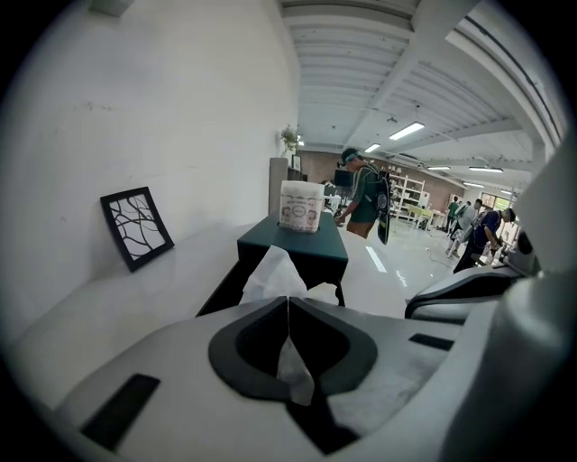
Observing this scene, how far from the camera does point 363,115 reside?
2282 millimetres

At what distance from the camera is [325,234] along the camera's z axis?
0.221 metres

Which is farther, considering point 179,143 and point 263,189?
point 263,189

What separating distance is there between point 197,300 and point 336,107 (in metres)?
3.716

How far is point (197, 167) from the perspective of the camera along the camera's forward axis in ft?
1.162

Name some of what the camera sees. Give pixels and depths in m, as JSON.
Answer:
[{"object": "crumpled white tissue", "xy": [270, 276], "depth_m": 0.126}]

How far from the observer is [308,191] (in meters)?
0.206

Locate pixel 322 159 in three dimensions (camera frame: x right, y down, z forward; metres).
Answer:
(1.051, -2.206, 3.829)

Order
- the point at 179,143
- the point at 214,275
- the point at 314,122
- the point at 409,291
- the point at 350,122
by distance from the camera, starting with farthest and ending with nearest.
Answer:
the point at 314,122 → the point at 350,122 → the point at 409,291 → the point at 179,143 → the point at 214,275

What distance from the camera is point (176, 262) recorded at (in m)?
0.222

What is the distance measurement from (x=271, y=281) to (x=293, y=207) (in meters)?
0.131

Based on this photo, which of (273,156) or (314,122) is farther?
(314,122)

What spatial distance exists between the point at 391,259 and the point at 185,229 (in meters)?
2.955

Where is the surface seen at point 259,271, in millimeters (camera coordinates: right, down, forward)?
(-29, 41, 133)

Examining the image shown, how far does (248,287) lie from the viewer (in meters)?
0.127

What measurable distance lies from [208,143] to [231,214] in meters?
0.305

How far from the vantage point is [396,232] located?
342.8cm

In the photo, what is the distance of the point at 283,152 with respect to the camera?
1048 mm
